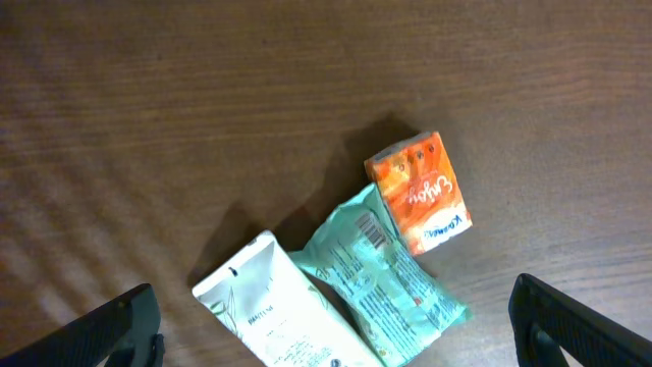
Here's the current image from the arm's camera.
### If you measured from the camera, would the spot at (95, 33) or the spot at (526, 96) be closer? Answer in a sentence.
Weighing the spot at (95, 33) against the spot at (526, 96) for camera distance, the nearer is the spot at (95, 33).

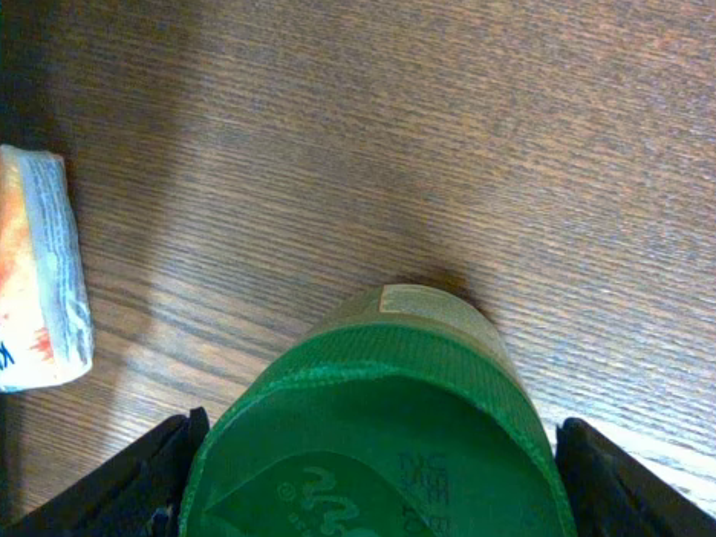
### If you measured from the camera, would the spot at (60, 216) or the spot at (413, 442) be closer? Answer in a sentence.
Weighing the spot at (60, 216) against the spot at (413, 442) for camera distance, the nearer is the spot at (413, 442).

